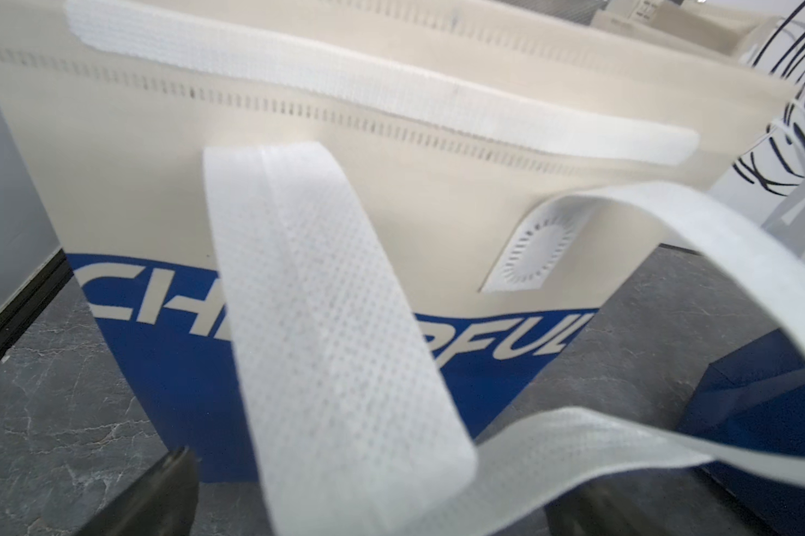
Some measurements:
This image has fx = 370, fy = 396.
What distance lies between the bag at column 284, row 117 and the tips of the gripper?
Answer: 0.083 metres.
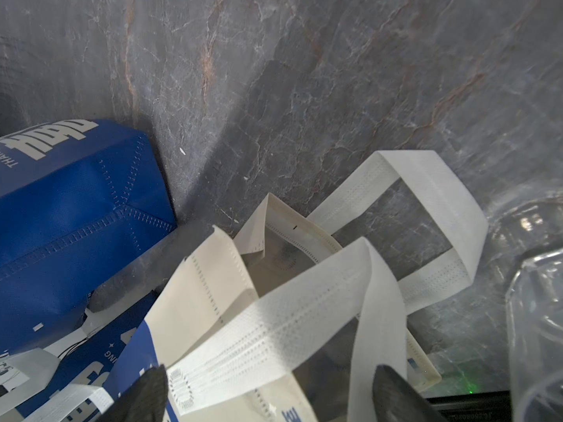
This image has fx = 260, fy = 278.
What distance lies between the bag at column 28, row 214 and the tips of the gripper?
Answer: 0.228 metres.
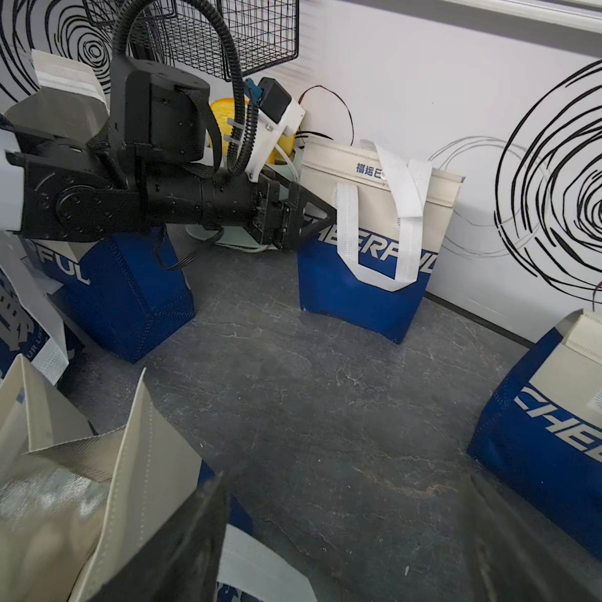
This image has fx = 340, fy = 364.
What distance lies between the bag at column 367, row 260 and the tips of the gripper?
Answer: 0.362 metres.
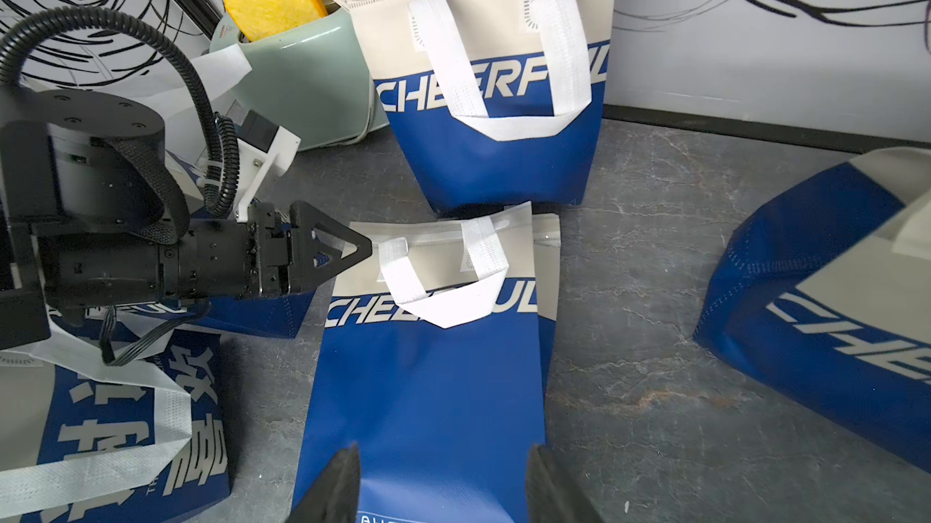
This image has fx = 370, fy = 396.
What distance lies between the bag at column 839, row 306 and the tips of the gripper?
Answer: 0.215 metres.
